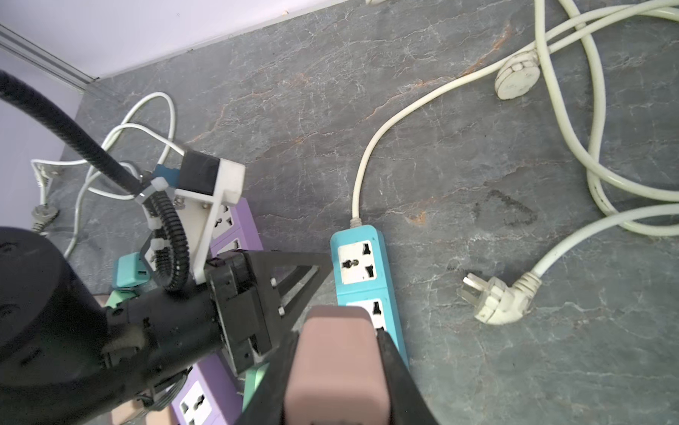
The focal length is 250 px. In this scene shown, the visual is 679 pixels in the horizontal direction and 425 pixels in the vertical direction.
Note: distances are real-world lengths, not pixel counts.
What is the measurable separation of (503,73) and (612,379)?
241mm

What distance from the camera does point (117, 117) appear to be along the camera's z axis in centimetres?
52.3

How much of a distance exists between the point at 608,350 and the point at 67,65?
1.044m

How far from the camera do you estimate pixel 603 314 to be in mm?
200

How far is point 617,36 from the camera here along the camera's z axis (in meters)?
0.232

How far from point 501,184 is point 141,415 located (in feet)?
1.618

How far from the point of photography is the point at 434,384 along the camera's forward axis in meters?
0.228

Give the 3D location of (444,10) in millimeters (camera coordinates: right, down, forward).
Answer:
(127, -231, 303)

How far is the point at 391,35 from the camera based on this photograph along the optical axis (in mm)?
322

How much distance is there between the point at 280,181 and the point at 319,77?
14.8cm

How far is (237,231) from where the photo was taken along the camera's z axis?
0.301 metres

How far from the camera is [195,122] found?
1.394 feet

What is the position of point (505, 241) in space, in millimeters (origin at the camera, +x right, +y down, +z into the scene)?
(147, 23, 232)

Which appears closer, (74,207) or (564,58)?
(564,58)

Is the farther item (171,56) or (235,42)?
(171,56)

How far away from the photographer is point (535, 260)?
221 mm

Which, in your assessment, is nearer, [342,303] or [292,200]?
[342,303]
